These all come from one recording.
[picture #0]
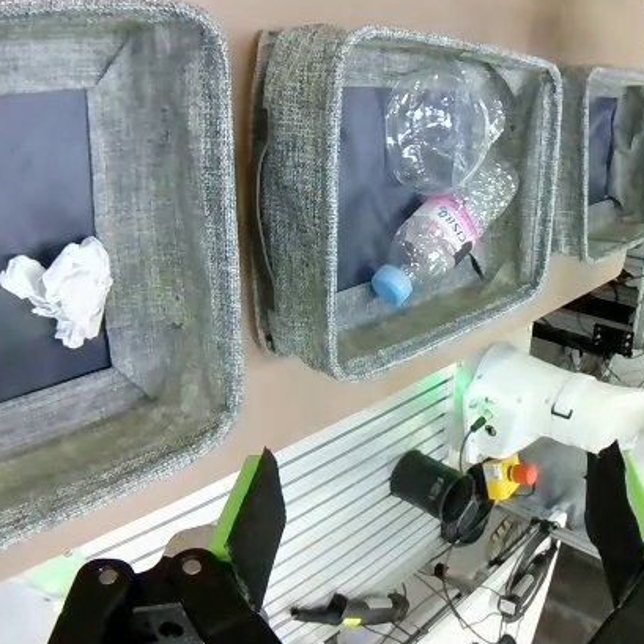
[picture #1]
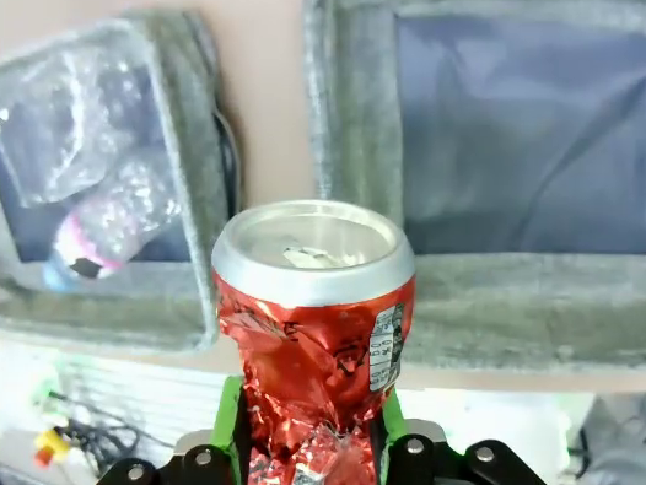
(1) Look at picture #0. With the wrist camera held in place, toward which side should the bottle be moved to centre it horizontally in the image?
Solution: Left.
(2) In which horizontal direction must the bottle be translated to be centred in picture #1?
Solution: Right.
